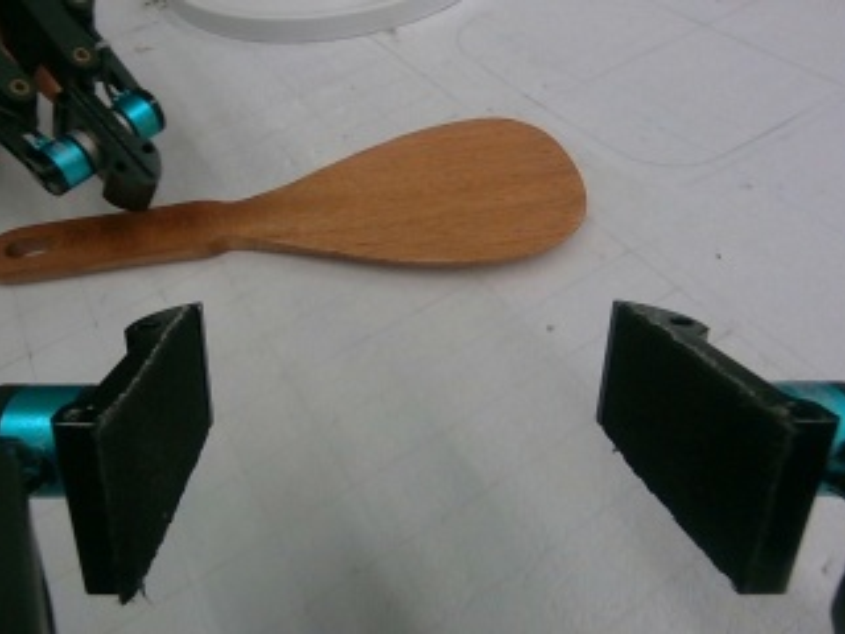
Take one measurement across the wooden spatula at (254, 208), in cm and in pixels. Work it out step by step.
Actual size ≈ 20.7 cm
Edge pixels: (32, 226), (582, 183)
Apparent size = √((582 - 32)² + (226 - 183)²) = 552 px
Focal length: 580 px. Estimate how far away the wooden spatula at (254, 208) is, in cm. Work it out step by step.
Depth = focal length · actual size / apparent size = 580 · 20.7 / 552 = 21.8 cm
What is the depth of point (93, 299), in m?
0.205
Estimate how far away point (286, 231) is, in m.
0.207
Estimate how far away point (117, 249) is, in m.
0.210
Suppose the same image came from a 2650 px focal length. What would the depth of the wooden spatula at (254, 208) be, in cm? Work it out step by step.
Depth = focal length · actual size / apparent size = 2650 · 20.7 / 552 = 99.4 cm
